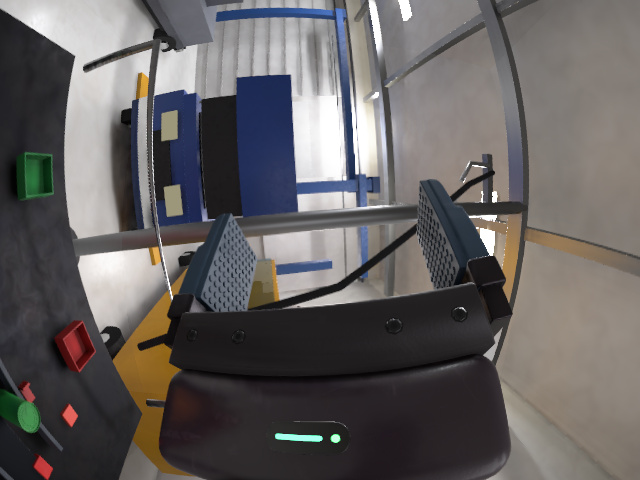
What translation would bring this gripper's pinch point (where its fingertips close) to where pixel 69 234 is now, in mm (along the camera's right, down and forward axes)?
(-706, -7, 325)

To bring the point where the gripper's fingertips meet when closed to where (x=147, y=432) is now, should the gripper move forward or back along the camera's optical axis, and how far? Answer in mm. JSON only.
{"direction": "forward", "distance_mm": 929}

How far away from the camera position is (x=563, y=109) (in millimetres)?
1360

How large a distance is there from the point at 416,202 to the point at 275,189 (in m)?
3.16

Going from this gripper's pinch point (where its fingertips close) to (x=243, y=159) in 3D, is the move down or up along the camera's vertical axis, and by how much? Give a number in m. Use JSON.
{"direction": "up", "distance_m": 0.690}

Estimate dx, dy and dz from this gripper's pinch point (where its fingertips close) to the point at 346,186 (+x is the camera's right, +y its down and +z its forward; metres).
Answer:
(0.454, -0.917, 4.144)

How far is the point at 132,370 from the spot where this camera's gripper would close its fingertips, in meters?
1.81

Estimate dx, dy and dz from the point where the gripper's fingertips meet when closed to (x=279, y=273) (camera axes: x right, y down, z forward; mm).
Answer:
(-768, 640, 4552)

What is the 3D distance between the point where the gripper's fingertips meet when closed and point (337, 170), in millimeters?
5793

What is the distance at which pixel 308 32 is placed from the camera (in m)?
4.72

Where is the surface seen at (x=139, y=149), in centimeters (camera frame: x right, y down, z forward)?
(-171.2, -85.8, 185.4)

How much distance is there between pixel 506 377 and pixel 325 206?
15.841 feet

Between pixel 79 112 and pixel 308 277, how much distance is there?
5415 mm

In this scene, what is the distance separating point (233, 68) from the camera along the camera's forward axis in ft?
15.10

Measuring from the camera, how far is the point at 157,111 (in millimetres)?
1840

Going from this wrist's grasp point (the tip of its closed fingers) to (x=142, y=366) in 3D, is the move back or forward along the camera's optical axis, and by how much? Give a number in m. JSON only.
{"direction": "forward", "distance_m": 1.090}

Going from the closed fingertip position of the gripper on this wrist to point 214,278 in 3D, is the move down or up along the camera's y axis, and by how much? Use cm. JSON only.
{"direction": "down", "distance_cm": 2.5}

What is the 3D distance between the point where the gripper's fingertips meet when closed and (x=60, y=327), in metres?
0.74

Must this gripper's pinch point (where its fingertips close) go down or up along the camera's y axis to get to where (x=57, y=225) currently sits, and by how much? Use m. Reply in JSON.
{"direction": "up", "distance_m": 0.030}

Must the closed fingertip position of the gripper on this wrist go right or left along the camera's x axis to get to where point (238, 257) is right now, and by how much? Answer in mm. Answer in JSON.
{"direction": "left", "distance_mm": 47}
